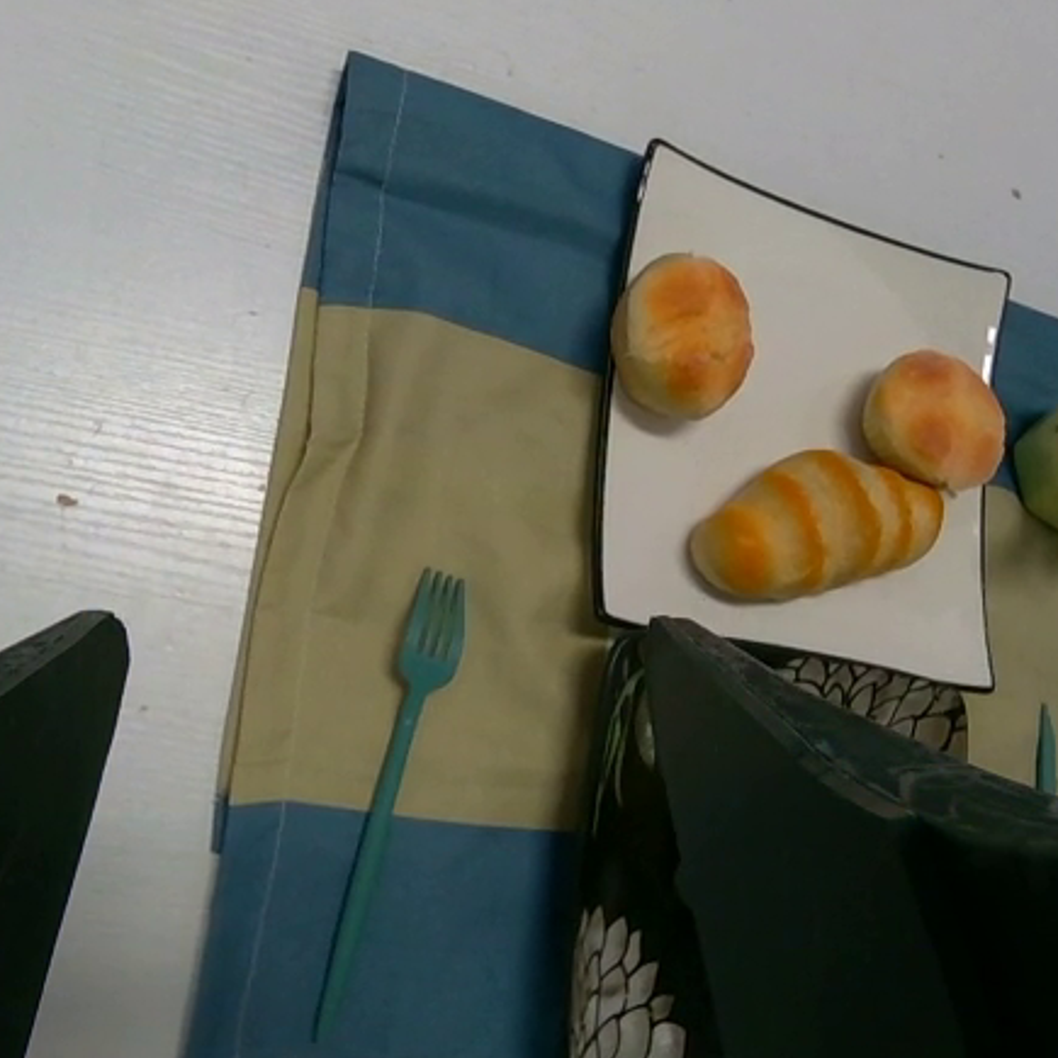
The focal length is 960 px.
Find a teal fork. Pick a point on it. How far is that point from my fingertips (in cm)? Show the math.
Where the fingertips would meet: pixel (380, 637), depth ≈ 14.9 cm
Teal fork: pixel (436, 628), depth ≈ 37.7 cm
Ahead = object depth - fingertip depth = 37.7 - 14.9 = 22.8 cm
Right of the fingertips ≈ 1.4 cm
Down from the fingertips ≈ 2.2 cm
Distance = sqrt(ahead^2 + right^2 + down^2) = sqrt(22.8^2 + 1.4^2 + 2.2^2) = 22.9 cm
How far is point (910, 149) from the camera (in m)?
0.508
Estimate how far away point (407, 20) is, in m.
0.416
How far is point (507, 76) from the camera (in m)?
0.429
